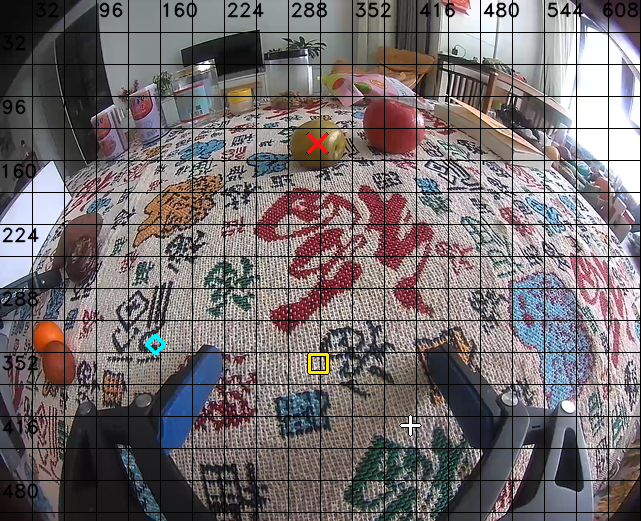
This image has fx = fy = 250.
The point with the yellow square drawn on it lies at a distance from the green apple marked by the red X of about 17.3 cm.
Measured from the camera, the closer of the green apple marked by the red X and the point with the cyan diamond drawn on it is the point with the cyan diamond drawn on it.
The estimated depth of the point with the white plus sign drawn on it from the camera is 9.1 cm.
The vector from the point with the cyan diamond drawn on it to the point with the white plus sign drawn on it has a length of 14.0 cm.
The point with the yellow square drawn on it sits 11.1 cm from the camera.
